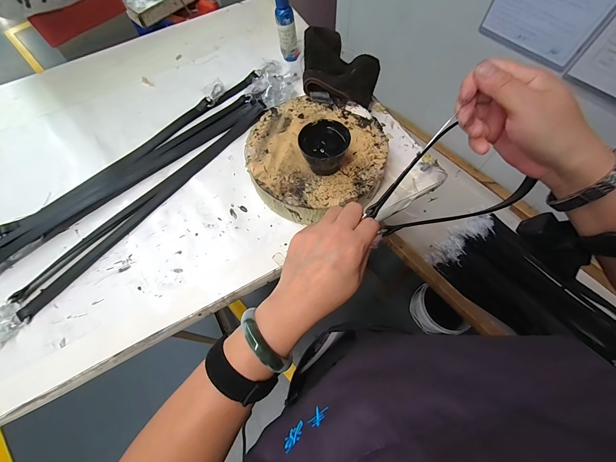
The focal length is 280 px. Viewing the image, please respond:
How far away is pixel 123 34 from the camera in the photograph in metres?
0.73

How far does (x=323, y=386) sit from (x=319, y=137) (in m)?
0.28

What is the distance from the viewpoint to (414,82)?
91.1 centimetres

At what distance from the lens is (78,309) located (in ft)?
1.22

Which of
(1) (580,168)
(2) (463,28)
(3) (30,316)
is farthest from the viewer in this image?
(2) (463,28)

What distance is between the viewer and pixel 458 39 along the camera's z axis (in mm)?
733

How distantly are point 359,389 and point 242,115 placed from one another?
44.6 centimetres

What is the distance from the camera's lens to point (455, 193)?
3.046ft

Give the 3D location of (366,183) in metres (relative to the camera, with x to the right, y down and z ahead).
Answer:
(0.078, -0.063, 0.373)

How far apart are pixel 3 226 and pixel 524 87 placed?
64.1 cm

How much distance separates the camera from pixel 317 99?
424 millimetres

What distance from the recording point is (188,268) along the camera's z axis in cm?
39.0

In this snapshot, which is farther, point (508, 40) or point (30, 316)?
point (508, 40)

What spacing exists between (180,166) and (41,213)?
0.696 feet

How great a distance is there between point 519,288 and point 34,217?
3.562 feet

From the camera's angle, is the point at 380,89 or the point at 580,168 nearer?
the point at 580,168

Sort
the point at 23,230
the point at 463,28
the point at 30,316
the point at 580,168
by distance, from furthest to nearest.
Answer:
the point at 463,28 > the point at 23,230 > the point at 30,316 > the point at 580,168

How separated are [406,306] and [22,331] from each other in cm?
122.1

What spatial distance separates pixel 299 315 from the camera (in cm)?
24.9

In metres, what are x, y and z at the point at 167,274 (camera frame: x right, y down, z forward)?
(-0.193, 0.060, 0.386)

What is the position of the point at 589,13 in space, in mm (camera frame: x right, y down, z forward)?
(537, -416, 534)

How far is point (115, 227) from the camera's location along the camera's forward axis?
1.369 feet

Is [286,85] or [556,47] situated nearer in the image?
[286,85]
